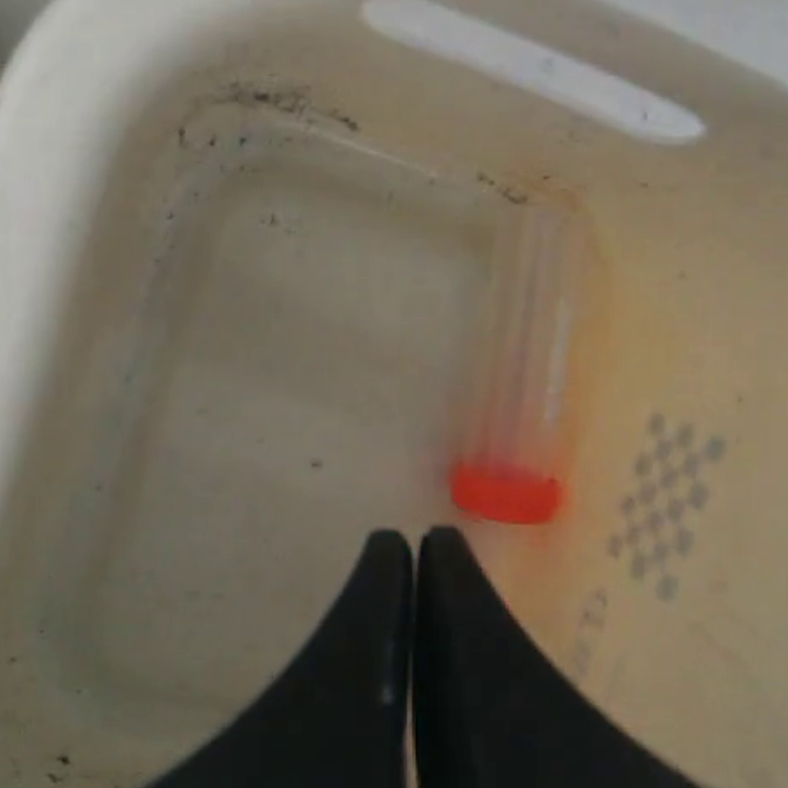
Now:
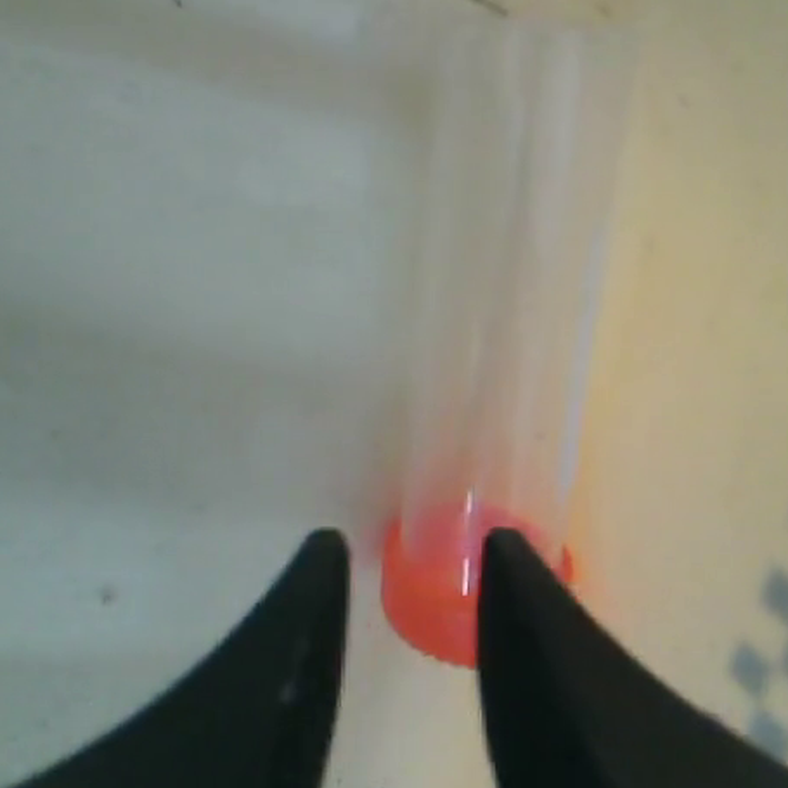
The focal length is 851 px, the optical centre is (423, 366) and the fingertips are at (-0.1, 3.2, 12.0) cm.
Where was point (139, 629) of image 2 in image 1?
[329, 487]
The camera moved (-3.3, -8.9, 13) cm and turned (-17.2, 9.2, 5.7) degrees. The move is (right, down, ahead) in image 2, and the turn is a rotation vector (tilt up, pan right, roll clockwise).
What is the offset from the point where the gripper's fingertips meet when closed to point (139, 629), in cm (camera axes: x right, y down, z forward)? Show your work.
Same point in image 1: (329, 487)
Lens distortion: small
Without the rotation = (329, 487) rotated by (17.2, -9.2, -5.7) degrees = (186, 245)
Shift in y = 245 - 629 = -384 px
Pixels from centre = 245 - 366 = -121 px
Depth = (focal length * move down - pixels from centre * move ahead) / shift = (851 * (-8.9) - (-121) * 13) / (-384) = (-7573.9 - (-1573)) / (-384) = -6000.9 / (-384) = 15.6 cm
Right of the camera = (x - centre x) * depth / focal length = (139 - 423) * 15.6 / 851 = -5.2 cm
Down from the camera = (y - centre y) * depth / focal length = (629 - 366) * 15.6 / 851 = 4.8 cm
From the fingertips = (right, down, depth) - fingertips = (-5.2, 4.8, 15.6) - (-0.1, 3.2, 12.0) = (-5.1, 1.6, 3.6) cm
If I closed now, would that point be between the fingertips? no
